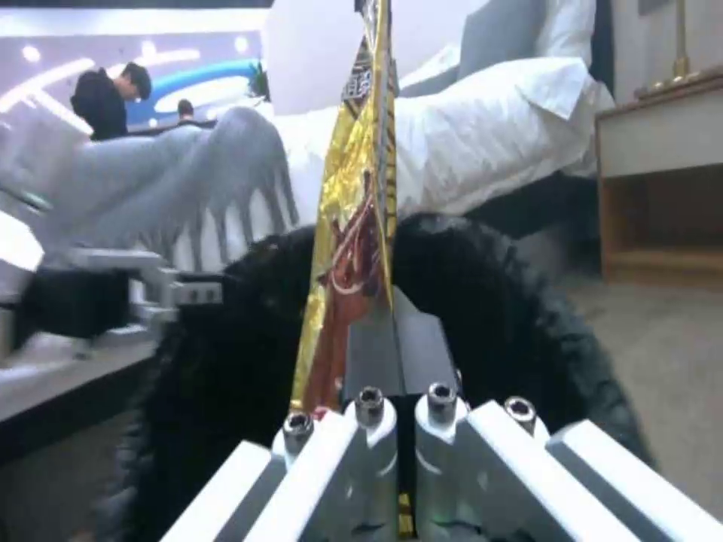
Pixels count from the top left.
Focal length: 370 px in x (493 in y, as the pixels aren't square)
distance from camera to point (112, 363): 64.2 centimeters
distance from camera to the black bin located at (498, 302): 21.8 centimeters
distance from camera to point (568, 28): 138.2 centimeters
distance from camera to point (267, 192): 72.2 centimeters
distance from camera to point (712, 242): 115.5 centimeters
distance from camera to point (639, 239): 135.4 centimeters
